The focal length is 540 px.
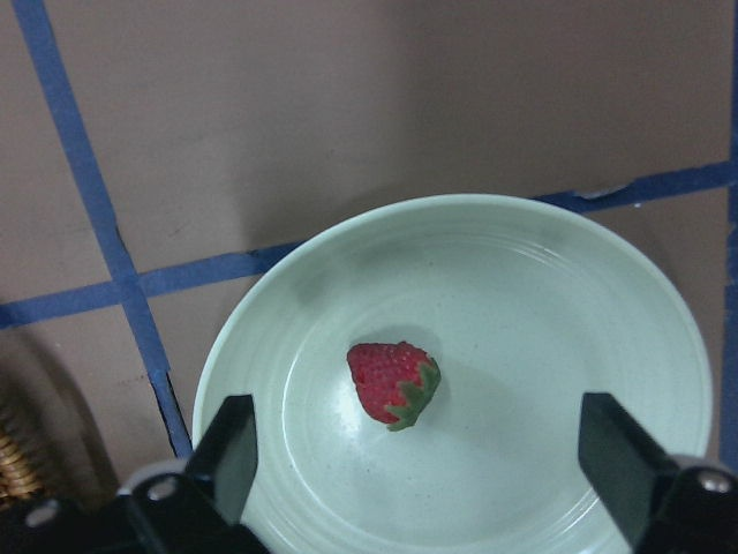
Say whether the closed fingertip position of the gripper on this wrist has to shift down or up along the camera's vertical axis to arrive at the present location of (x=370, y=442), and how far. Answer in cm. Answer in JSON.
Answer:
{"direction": "down", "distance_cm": 3.1}

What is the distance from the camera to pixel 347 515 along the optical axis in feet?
0.767

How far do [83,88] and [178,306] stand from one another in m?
0.083

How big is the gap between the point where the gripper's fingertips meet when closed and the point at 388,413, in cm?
3.5

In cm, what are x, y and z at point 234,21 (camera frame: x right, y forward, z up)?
(-4.8, 17.9, 8.4)

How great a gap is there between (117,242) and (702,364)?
221mm

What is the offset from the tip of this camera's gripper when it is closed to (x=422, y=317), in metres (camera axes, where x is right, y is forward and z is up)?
(0.006, 0.049, 0.022)

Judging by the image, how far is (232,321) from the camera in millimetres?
185

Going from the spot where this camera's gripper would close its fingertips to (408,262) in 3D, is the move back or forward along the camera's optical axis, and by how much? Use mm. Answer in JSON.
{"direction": "forward", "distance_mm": 38}

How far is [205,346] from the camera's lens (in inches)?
8.44

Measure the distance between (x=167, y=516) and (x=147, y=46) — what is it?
0.153m

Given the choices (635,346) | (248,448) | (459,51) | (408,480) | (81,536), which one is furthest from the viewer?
(408,480)

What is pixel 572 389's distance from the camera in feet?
0.721

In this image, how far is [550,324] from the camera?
210 millimetres

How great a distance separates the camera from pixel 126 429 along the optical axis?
0.225 m

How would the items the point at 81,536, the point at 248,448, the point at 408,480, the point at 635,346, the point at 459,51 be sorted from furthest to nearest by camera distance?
the point at 408,480
the point at 635,346
the point at 459,51
the point at 248,448
the point at 81,536

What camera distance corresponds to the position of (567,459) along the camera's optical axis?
0.754ft

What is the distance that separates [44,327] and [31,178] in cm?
5.8

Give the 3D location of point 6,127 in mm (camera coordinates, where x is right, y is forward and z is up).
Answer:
(-129, 187, 51)

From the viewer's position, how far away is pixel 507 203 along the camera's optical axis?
0.579 feet

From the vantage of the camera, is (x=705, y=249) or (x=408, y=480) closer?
(x=705, y=249)

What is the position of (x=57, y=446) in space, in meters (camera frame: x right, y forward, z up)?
(-0.135, 0.226, -0.072)

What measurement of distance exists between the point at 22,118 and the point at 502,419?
21.2 cm

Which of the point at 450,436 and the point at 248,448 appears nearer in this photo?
the point at 248,448

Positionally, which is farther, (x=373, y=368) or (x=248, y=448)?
(x=373, y=368)

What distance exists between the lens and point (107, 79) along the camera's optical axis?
183 millimetres

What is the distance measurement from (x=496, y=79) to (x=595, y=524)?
0.190 metres
